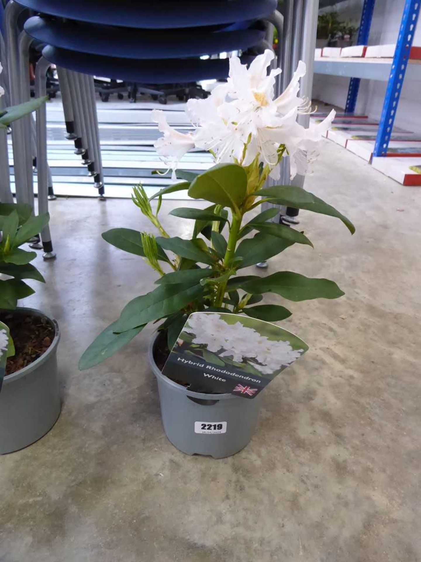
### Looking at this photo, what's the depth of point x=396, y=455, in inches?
34.5 in

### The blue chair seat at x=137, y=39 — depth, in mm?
908 mm

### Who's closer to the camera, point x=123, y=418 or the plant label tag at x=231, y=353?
the plant label tag at x=231, y=353

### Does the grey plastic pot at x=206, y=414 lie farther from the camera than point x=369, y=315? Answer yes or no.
no

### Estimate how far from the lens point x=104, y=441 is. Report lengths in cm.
88.2 cm

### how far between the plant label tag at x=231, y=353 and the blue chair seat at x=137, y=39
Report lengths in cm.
53.9 cm

